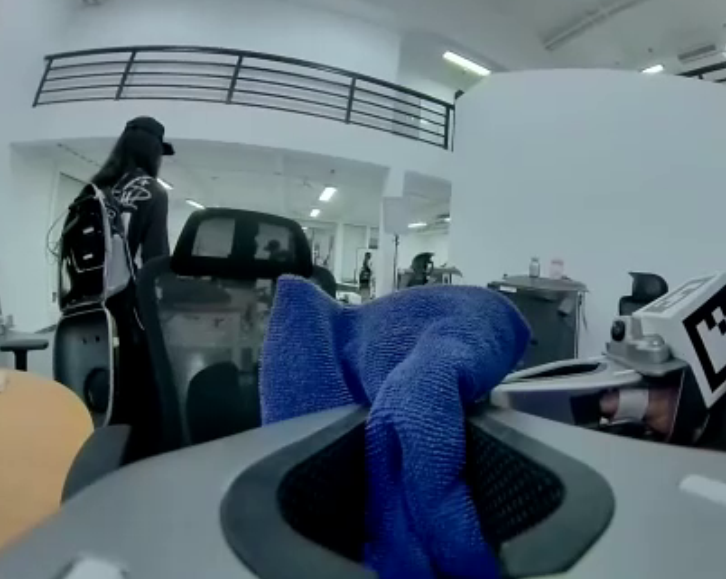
Give me the range from the camera to pixel 506,321. Answer in feet. Just the number.
Answer: 0.4
In terms of depth, which comes first from the camera: pixel 387,386 or pixel 255,132?
Answer: pixel 387,386
Let me know the depth of pixel 591,323. Answer in feet. Just the number.
Answer: 5.4
